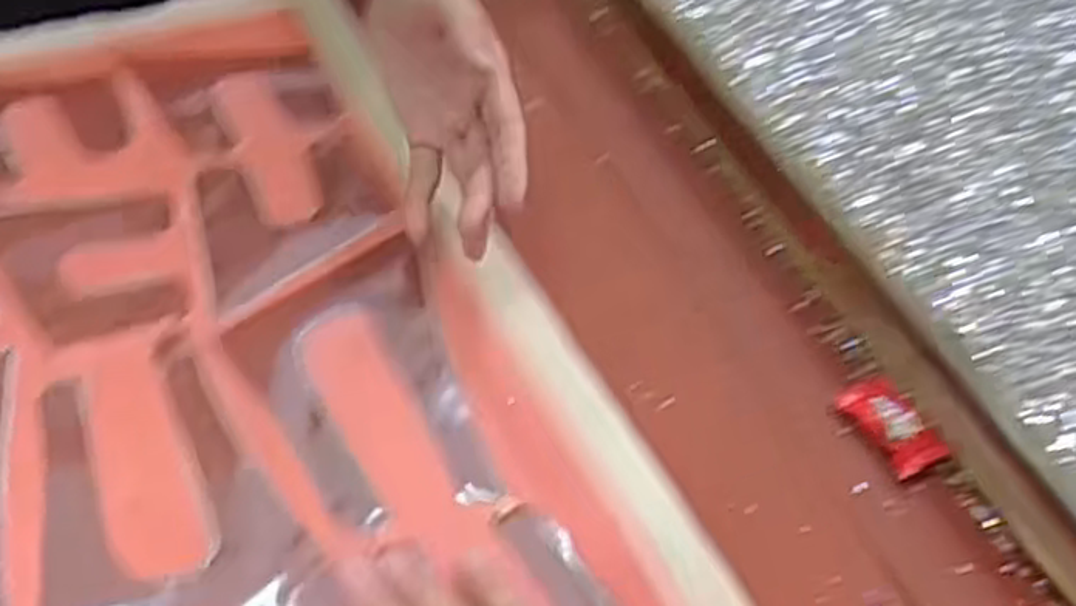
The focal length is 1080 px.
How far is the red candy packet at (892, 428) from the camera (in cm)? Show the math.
Opposite edges: (851, 383), (929, 468)
Actual size ≈ 5.2 cm
Size in pixels = √((929 - 851)² + (468 - 383)²) = 115 px
Distance from the camera = focal length × actual size / size in pixels = 1080 × 5.2 / 115 = 48.8 cm
